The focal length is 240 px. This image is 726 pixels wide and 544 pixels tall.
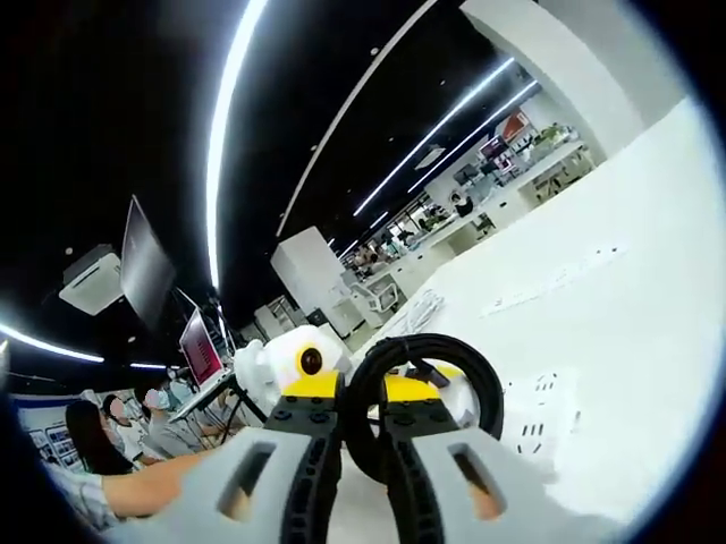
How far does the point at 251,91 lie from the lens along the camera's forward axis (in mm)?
1564

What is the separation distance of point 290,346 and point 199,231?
11.500 ft

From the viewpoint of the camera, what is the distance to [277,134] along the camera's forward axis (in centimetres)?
233.0

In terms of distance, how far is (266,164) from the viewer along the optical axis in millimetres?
2677

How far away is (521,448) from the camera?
10.7cm

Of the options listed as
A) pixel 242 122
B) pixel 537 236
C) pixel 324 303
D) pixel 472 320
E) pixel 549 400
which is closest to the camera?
pixel 549 400

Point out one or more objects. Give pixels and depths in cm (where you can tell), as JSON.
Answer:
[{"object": "strip", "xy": [539, 414], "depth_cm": 12.3}, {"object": "cable", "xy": [482, 391]}]

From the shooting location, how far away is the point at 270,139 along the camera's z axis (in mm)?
2343

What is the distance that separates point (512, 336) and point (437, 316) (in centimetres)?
27.2

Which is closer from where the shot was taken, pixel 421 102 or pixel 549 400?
pixel 549 400

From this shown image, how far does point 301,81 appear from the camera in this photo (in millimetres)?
1782

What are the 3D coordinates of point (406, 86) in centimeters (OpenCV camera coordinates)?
(62.7, -264.0, 263.4)

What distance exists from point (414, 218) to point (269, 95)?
3858 mm

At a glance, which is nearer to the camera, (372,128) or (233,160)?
(233,160)

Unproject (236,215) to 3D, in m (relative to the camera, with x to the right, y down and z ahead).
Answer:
(-1.879, -0.830, 3.164)

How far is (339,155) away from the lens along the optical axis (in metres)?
3.57

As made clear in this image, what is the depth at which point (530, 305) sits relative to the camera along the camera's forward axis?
298 mm

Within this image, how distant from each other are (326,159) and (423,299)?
11.433 ft
